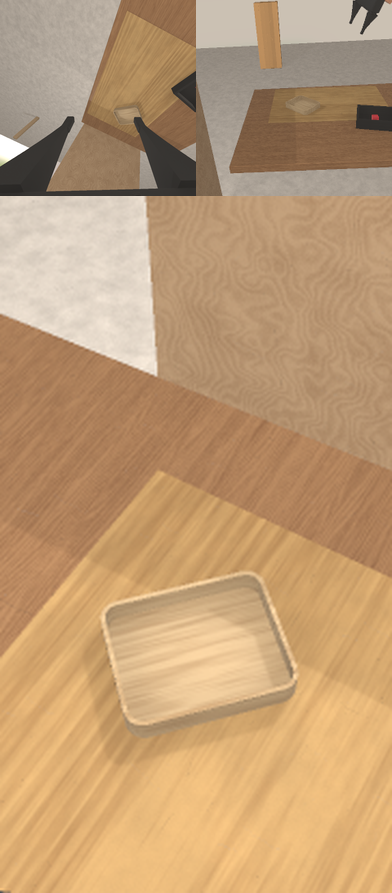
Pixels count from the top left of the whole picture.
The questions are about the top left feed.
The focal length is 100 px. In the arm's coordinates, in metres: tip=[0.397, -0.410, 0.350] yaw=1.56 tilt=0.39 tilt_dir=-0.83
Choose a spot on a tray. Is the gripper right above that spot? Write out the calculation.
Tray: at (126, 114)
Spot straight below the gripper: (128, 61)
Error right in the image: about 0.030 m
Error up in the image: about -0.254 m
Image right, in the arm's axes = (cos(yaw), sin(yaw)) = (cos(1.56), sin(1.56)) = (0.011, 1.000)
Image up, in the arm's axes = (-sin(yaw), cos(yaw)) = (-1.000, 0.011)
Move = error right * image right + error up * image up = 0.030 * (0.011, 1.000) + (-0.254) * (-1.000, 0.011) = (0.254, 0.027) m
New position = tip + move = (0.397, -0.410) + (0.254, 0.027) = (0.651, -0.383) m
Length of the move = sqrt(0.254^2 + 0.027^2) = 0.255 m
Lined up (within 0.02 m)? 0.255 >= 0.02, so no
